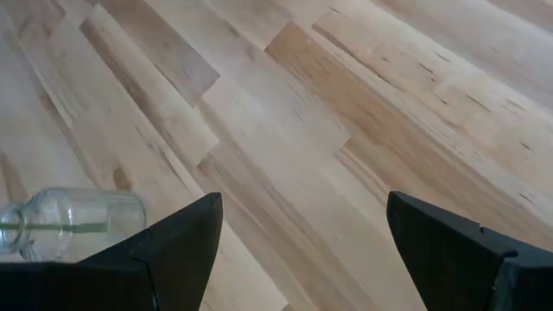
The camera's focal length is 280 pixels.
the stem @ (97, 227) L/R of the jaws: left
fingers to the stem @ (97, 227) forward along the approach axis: 9.9 centimetres
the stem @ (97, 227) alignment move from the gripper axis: left: 16.4 centimetres, down: 8.1 centimetres
